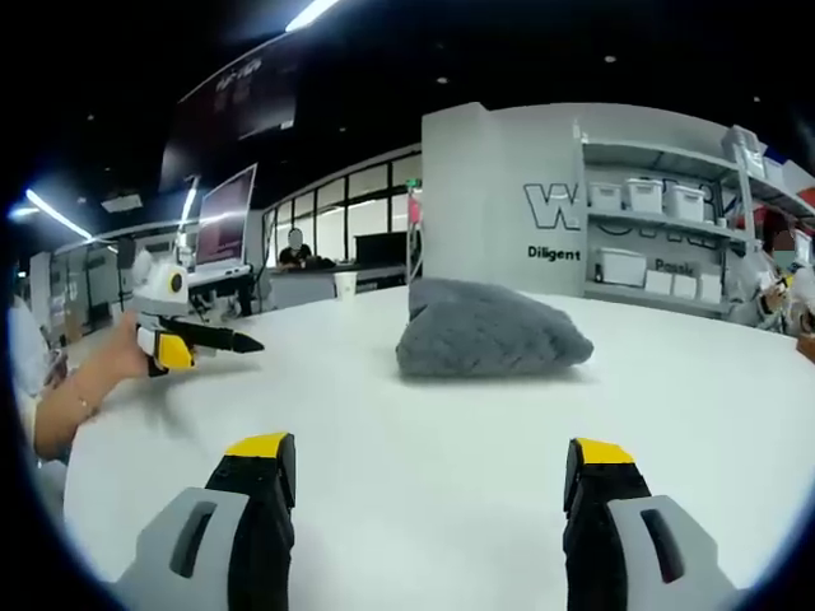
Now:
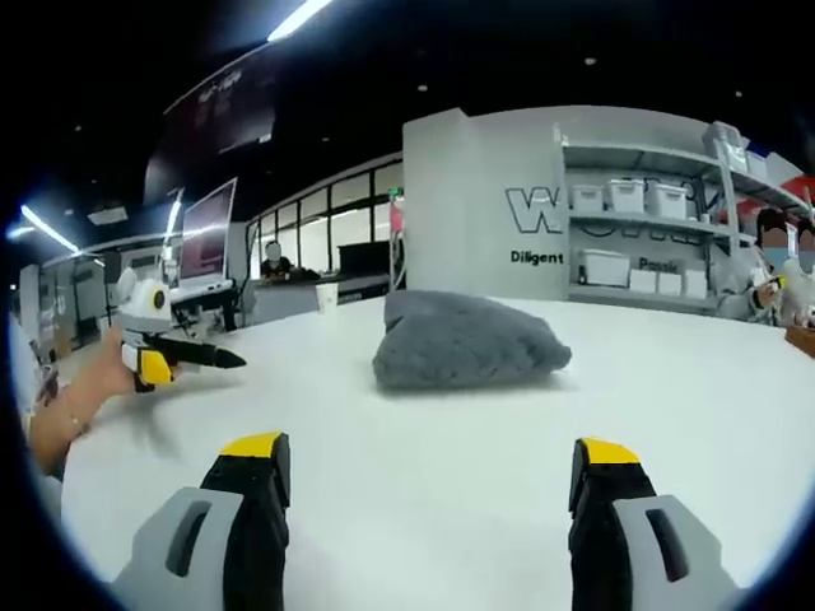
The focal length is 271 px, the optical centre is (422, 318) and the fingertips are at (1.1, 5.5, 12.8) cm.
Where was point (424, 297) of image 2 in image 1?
[448, 285]
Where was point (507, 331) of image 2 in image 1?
[531, 321]
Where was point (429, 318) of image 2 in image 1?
[453, 306]
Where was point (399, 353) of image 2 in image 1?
[422, 339]
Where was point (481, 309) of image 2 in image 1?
[504, 299]
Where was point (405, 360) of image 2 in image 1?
[429, 347]
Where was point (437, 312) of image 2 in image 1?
[460, 300]
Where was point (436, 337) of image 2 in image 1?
[458, 326]
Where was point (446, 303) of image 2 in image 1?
[468, 292]
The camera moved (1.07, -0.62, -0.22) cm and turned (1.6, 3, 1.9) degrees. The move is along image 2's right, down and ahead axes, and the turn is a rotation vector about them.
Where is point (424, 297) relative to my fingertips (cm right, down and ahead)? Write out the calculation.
In image 1: (448, 285)
Lens distortion: small
Without the rotation = (448, 285) rotated by (-1.6, -3, -1.9) degrees = (433, 292)
Disparity in x = 433 − 424 = 9 px, too small to triangulate
Estimated depth ≈ 33.6 cm
Right of the camera = (x − centre x) × depth / focal length = (424 − 422) × 33.6 / 271 = 0.2 cm
Down from the camera = (y − centre y) × depth / focal length = (297 − 318) × 33.6 / 271 = -2.6 cm
From the fingertips = (right, down, depth) − fingertips = (0.2, -2.6, 33.6) − (1.1, 5.5, 12.8) = (-0.9, -8.1, 20.8) cm
Would the fingertips close on that exact spot? no
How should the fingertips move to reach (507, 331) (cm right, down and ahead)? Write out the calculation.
In image 1: (531, 321)
Lens distortion: small
Without the rotation = (531, 321) rotated by (-1.6, -3, -1.9) degrees = (515, 325)
Disparity in x = 515 − 507 = 8 px, too small to triangulate
Estimated depth ≈ 28.0 cm
Right of the camera ≈ 9.1 cm
Down from the camera ≈ 1.4 cm
From the fingertips = (right, down, depth) − fingertips = (9.1, 1.4, 28.0) − (1.1, 5.5, 12.8) = (8.0, -4.1, 15.2) cm
Would the fingertips close on that exact spot? no
